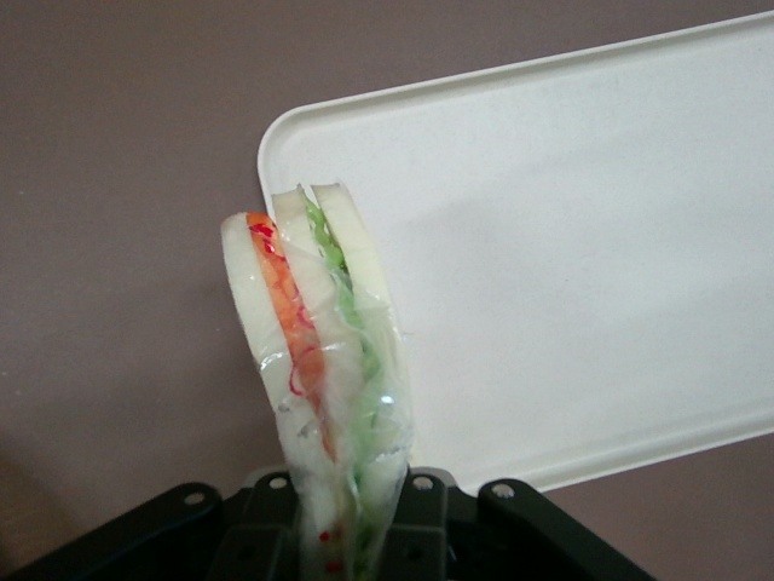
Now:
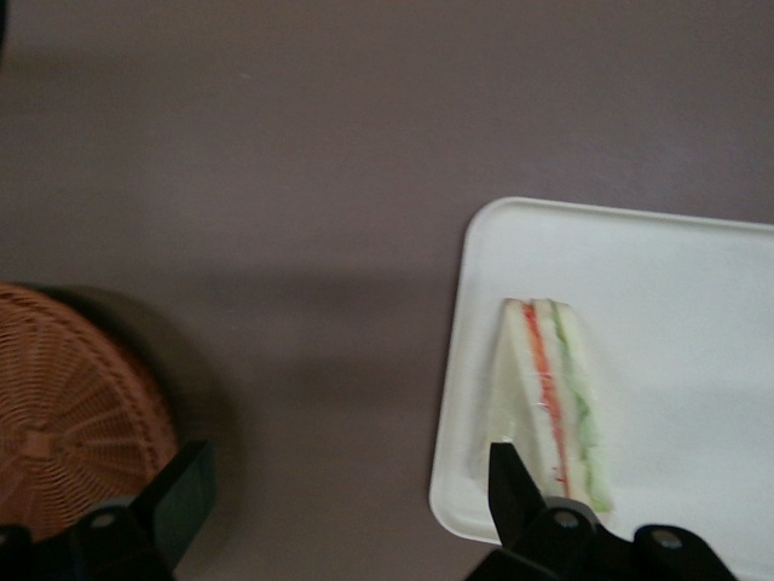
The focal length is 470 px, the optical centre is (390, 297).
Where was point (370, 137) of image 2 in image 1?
[106, 102]
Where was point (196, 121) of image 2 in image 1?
out of view
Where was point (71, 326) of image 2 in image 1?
out of view
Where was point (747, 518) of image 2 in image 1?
[669, 372]
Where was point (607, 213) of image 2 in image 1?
[403, 102]
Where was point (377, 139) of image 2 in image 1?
[116, 103]
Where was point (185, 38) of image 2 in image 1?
out of view
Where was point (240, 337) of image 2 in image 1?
[29, 404]
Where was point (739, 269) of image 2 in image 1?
[555, 116]
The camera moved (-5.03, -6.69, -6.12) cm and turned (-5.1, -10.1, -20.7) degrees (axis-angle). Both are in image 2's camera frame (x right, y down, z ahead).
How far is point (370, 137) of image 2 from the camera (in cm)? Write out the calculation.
In image 1: (106, 102)
Lens distortion: small
With the camera's turn undone = (106, 102) rotated by (5.1, 10.1, 20.7) degrees = (286, -5)
Parallax in y = -5 - 137 = -142 px
Pixels from centre = -5 - 297 = -302 px
Depth = (focal length * move down - pixels from centre * move ahead) / parallax = (470 * (-6.69) - (-302) * (-6.12)) / (-142) = (-3144.3 - 1848.24) / (-142) = -4992.54 / (-142) = 35.2 cm
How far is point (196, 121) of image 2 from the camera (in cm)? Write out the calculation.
In image 1: out of view, so can't triangulate
Estimated depth: about 36.6 cm
